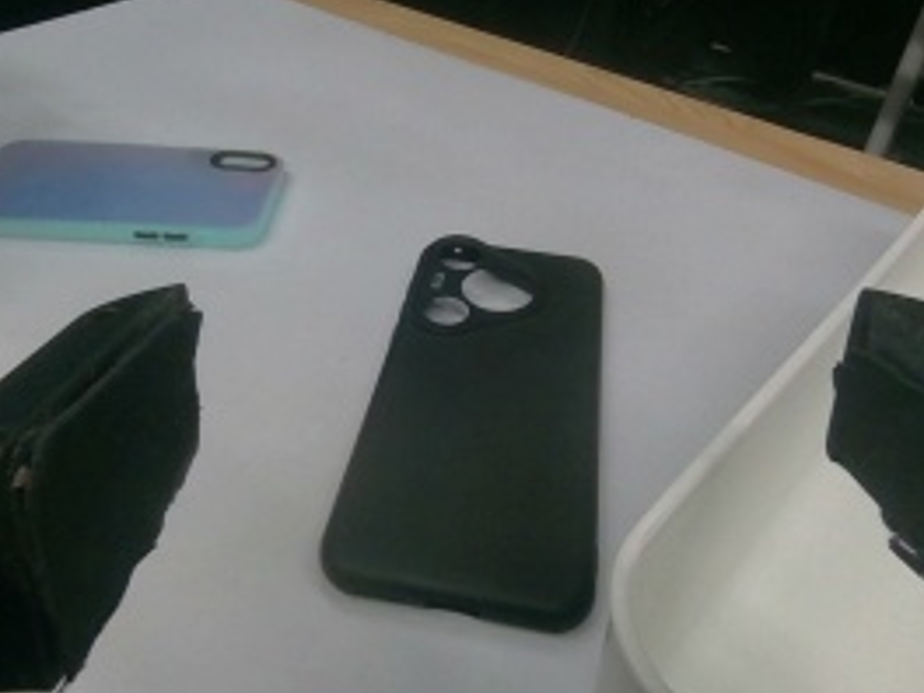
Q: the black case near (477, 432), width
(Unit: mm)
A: 75 mm
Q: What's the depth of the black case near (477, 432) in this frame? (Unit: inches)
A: 9.7 in
